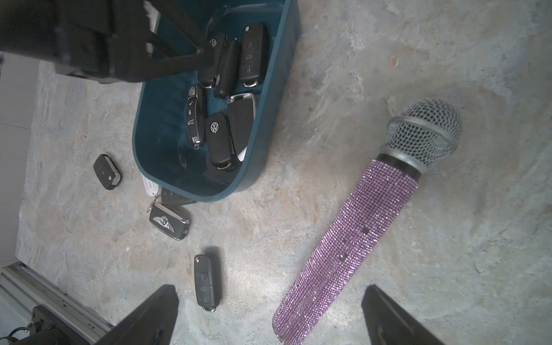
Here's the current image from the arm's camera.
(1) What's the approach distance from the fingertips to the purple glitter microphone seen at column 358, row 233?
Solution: 6.6 centimetres
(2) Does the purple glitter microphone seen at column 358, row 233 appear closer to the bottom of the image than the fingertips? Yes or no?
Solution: no
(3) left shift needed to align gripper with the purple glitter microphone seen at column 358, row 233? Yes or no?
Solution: no
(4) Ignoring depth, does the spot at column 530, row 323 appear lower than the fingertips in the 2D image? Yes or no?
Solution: yes
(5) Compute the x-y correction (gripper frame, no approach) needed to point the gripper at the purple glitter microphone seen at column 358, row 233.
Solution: 7.4 centimetres to the right, then 2.2 centimetres down
